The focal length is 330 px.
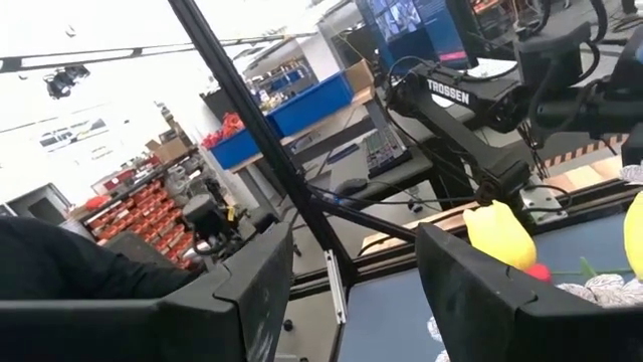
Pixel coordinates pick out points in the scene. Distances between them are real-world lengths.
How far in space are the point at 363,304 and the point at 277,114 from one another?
183.1 centimetres

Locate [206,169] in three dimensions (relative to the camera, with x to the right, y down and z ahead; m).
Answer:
(-1.436, -0.170, 3.918)

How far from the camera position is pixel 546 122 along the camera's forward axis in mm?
428

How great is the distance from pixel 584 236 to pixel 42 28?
13.190 ft

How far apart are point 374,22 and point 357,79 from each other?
1155 mm

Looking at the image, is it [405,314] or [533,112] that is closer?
[533,112]

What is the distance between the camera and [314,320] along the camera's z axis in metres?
2.07

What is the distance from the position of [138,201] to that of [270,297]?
3.81 meters

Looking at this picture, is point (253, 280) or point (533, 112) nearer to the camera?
point (253, 280)

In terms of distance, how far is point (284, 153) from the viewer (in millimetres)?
654

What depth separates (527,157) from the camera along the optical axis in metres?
0.57

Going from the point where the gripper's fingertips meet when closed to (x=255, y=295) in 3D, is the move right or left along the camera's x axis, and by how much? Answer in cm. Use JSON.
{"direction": "left", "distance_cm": 2.6}

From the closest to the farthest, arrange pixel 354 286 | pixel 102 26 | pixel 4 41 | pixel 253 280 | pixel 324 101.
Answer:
pixel 253 280, pixel 354 286, pixel 324 101, pixel 4 41, pixel 102 26

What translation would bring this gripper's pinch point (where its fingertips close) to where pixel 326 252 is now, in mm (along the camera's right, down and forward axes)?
(-9, 136, 616)

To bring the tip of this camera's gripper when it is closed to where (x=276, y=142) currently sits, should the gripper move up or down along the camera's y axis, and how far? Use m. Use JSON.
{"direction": "up", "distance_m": 0.100}

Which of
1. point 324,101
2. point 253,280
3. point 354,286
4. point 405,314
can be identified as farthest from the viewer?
point 324,101

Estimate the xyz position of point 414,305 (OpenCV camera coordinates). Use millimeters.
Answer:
(166, 227, 606)

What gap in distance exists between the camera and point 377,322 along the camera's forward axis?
0.61 m

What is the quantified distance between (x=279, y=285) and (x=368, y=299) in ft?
2.10

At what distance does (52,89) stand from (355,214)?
14.336ft

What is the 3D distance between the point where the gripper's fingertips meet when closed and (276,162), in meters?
0.55

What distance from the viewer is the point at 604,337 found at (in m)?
0.04

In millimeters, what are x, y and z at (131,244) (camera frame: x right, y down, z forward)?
(-1019, 321, 1690)

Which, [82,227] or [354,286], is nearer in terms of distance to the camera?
[354,286]

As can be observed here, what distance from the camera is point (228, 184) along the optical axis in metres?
4.10

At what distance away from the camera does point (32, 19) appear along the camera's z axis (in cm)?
279.4

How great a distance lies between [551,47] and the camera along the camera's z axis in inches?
14.83
